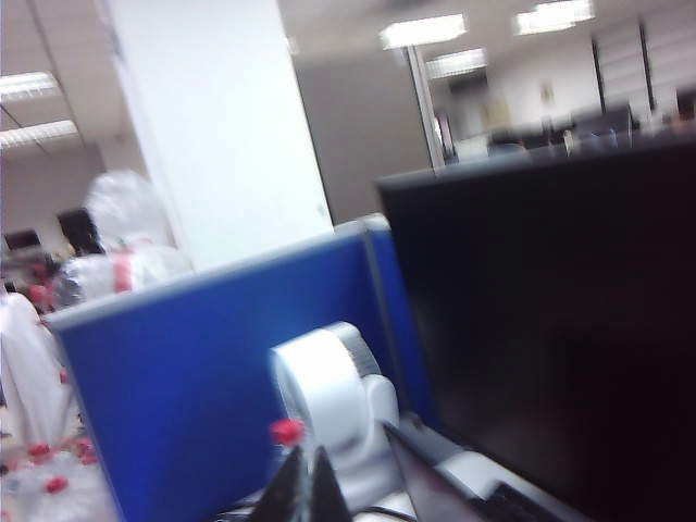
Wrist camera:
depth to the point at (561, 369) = 44.5 cm.
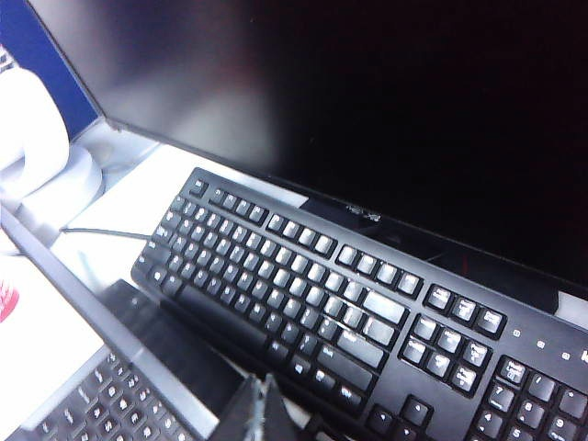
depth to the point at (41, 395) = 40.0 cm.
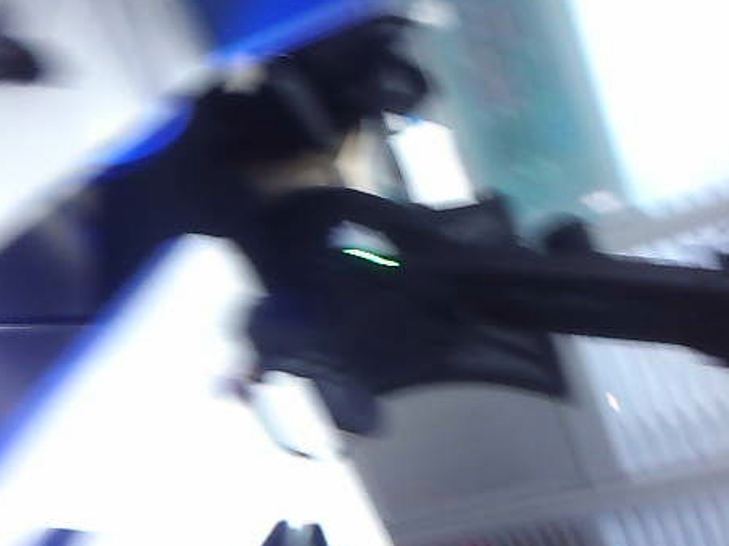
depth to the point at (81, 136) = 41.7 cm.
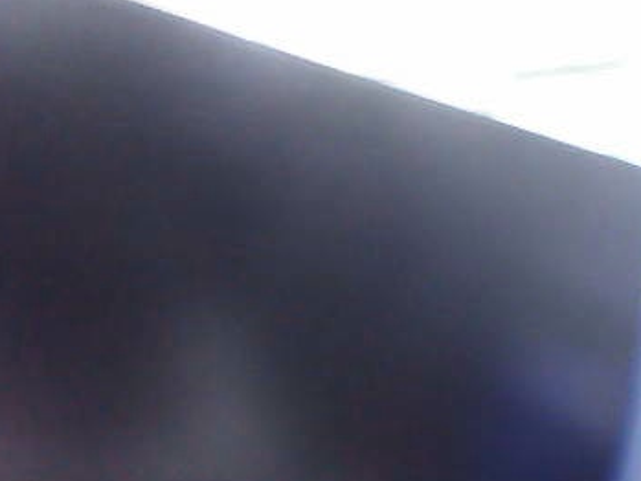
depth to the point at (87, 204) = 48.0 cm.
